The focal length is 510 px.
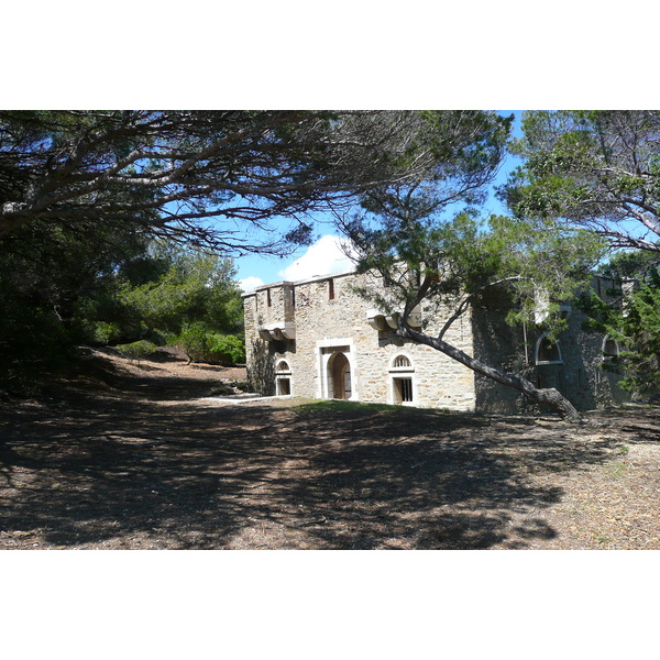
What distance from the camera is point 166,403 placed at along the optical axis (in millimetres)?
11766

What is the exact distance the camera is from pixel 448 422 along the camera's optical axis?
801cm

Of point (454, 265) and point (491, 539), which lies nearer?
point (491, 539)

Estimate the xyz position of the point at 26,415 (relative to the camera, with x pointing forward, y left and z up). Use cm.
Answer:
(784, 467, -131)

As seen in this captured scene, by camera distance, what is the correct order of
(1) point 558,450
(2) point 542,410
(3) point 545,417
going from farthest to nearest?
(2) point 542,410, (3) point 545,417, (1) point 558,450

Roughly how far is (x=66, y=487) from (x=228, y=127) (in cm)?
375

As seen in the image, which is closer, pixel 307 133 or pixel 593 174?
pixel 307 133

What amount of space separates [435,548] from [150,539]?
79.4 inches

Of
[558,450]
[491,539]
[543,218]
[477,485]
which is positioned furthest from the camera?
[543,218]

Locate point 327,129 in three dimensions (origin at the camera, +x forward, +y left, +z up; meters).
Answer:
(5.13, 0.03, 2.02)

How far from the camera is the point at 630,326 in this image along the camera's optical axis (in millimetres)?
7309

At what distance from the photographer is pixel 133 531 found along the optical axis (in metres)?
3.72

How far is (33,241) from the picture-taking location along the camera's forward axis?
25.9 feet

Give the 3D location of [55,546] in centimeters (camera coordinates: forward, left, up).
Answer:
(344, 186, -146)

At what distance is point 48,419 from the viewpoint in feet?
25.5

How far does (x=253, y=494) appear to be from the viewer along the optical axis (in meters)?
4.74

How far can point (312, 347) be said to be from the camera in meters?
13.7

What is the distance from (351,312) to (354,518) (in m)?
8.65

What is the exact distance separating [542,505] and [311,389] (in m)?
9.80

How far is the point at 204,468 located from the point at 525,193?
5.62 m

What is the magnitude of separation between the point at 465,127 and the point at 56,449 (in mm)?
6507

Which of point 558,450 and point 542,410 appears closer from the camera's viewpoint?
point 558,450

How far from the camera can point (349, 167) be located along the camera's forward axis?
5.39m
